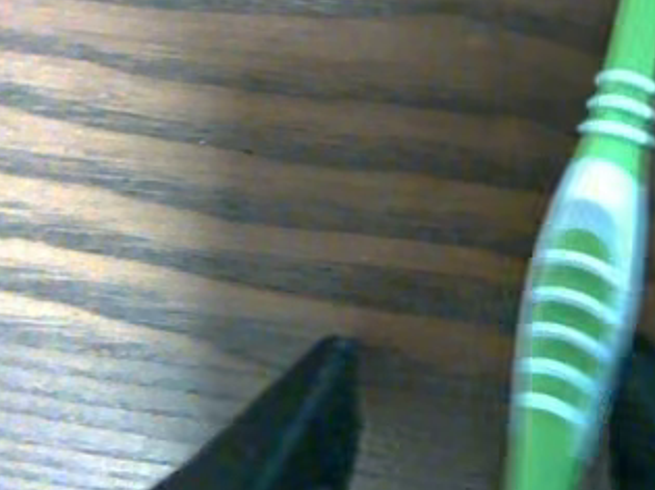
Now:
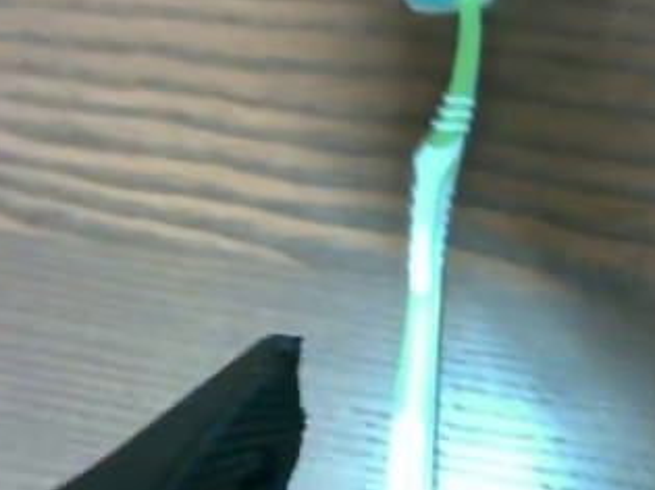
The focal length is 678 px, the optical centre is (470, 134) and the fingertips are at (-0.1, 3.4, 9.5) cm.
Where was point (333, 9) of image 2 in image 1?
out of view
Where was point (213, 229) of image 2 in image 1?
[81, 301]
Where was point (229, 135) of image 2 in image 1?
[107, 130]
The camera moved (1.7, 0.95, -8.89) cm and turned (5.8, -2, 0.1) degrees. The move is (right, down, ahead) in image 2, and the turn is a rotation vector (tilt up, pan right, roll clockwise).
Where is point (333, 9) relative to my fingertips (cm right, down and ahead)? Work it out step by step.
In image 1: out of view, so can't triangulate
Depth by eye: about 19.5 cm
Right of the camera = (x - centre x) * depth / focal length = (333 - 470) * 19.5 / 678 = -3.9 cm
Down from the camera = (y - centre y) * depth / focal length = (9 - 134) * 19.5 / 678 = -3.6 cm
From the fingertips = (right, down, depth) - fingertips = (-3.9, -3.6, 19.5) - (-0.1, 3.4, 9.5) = (-3.8, -7.0, 10.0) cm
If I closed now, would that point be between the fingertips? no
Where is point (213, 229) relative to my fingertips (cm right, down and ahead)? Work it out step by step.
In image 1: (81, 301)
Lens distortion: small
With the camera's turn undone = (81, 301) rotated by (-5.8, 2, -0.1) degrees = (101, 373)
Shift in y = 373 - 229 = 144 px
Pixels from centre = 373 - 134 = 239 px
Depth = (focal length * move down - pixels from centre * move ahead) / shift = (678 * 0.95 - 239 * (-8.89)) / 144 = (644.1 - (-2124.71)) / 144 = 2768.81 / 144 = 19.2 cm
Right of the camera = (x - centre x) * depth / focal length = (213 - 470) * 19.2 / 678 = -7.3 cm
Down from the camera = (y - centre y) * depth / focal length = (229 - 134) * 19.2 / 678 = 2.7 cm
From the fingertips = (right, down, depth) - fingertips = (-7.3, 2.7, 19.2) - (-0.1, 3.4, 9.5) = (-7.2, -0.7, 9.7) cm
If I closed now, would that point be between the fingertips? no
